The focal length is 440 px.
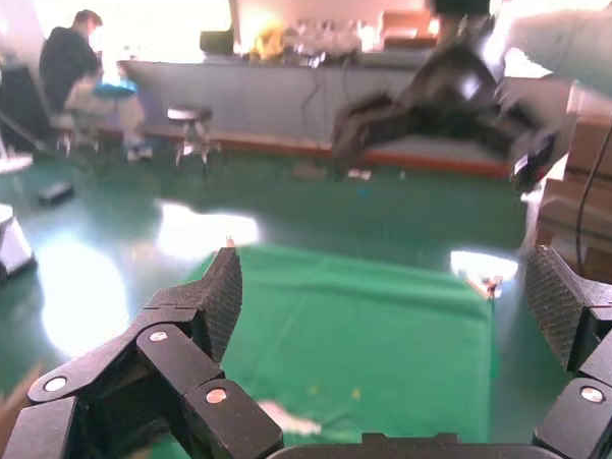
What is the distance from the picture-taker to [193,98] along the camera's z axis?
3508 millimetres

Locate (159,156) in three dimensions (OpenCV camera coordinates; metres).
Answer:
(-1.085, -0.549, 3.475)

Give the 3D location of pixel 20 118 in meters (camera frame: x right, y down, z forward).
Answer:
(-2.095, -0.821, 3.540)

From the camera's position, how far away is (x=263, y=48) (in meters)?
3.279

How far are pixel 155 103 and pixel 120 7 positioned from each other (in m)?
0.728

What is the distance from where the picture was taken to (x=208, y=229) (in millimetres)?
2487

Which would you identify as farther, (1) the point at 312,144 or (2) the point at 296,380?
(1) the point at 312,144

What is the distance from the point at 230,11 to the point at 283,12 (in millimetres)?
395

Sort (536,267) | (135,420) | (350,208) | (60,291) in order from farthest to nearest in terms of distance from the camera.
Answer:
(350,208) → (60,291) → (536,267) → (135,420)

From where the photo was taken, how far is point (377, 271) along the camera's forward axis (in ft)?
2.780

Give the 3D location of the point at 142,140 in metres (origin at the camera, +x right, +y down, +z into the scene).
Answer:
(-1.296, -0.708, 3.721)

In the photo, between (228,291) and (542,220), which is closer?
(228,291)

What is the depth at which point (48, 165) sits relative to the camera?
133.53 inches

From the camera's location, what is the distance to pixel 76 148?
3.673 metres

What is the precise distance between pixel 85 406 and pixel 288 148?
11.173 feet

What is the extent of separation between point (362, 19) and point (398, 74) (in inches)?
22.04

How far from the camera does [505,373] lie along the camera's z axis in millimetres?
1467

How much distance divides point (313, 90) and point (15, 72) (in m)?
2.153

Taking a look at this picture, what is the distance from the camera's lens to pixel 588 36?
50.3 cm

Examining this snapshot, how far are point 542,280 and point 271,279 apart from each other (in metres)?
0.733

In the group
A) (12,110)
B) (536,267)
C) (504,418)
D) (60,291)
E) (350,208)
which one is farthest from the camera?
(12,110)

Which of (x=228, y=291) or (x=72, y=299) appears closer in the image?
(x=228, y=291)

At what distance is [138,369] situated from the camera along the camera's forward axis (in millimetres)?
105
